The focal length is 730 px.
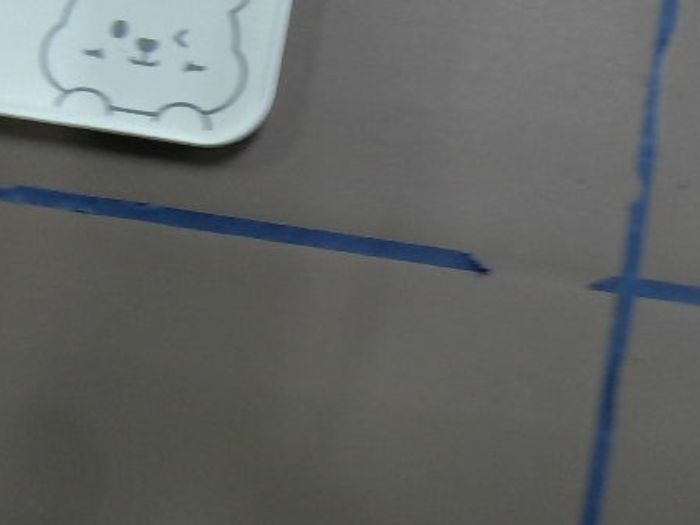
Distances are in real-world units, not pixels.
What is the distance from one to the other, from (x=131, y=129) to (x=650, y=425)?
31.7cm

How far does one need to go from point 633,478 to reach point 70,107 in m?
0.361

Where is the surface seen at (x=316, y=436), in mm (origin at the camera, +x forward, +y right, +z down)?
(382, -18, 92)

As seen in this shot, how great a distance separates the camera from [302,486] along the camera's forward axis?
14.94 inches

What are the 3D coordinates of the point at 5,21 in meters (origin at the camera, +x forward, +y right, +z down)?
(0.404, -0.190, -0.133)

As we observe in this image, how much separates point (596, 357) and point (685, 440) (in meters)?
0.063

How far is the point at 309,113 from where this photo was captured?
40.0 centimetres

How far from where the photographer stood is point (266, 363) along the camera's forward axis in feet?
1.266

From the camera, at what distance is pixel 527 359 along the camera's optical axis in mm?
387

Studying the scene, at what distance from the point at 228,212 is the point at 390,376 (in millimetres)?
124

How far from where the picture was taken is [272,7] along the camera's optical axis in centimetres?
40.5

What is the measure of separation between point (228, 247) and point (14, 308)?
0.119m

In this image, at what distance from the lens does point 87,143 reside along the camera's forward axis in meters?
0.397

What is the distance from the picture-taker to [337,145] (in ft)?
1.306

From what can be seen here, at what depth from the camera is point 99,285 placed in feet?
1.278

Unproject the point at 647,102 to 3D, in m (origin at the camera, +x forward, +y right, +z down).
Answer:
(0.401, 0.162, -0.087)

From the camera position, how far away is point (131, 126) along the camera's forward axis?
0.395m

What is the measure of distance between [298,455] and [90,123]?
209 mm
